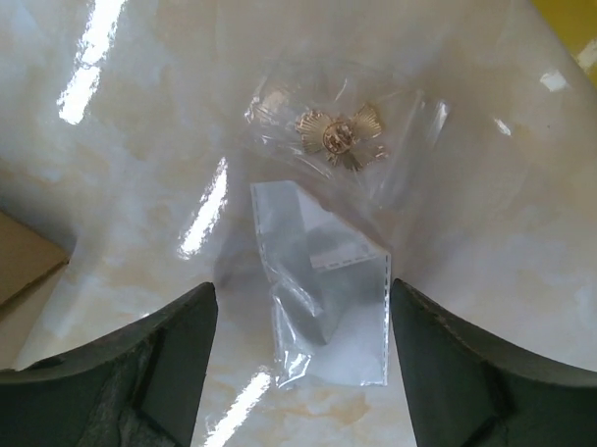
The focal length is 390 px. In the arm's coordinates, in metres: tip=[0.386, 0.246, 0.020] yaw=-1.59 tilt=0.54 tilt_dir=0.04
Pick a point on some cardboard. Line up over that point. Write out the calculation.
Cardboard: pixel (33, 264)
Where the gripper would land: (304, 290)
Gap right in the picture ≈ -0.098 m
Gap up in the picture ≈ 0.013 m
Picture right, in the arm's axes = (cos(yaw), sin(yaw)) = (cos(-1.59), sin(-1.59)) = (-0.019, -1.000)
Picture up, in the arm's axes = (-sin(yaw), cos(yaw)) = (1.000, -0.019)
Move = gap right * picture right + gap up * picture up = -0.098 * (-0.019, -1.000) + 0.013 * (1.000, -0.019) = (0.015, 0.098) m
New position = tip + move = (0.386, 0.246) + (0.015, 0.098) = (0.401, 0.344) m
Distance to move = sqrt(0.015^2 + 0.098^2) = 0.099 m
Lined up to begin with (within 0.02 m)? 0.099 >= 0.02, so no
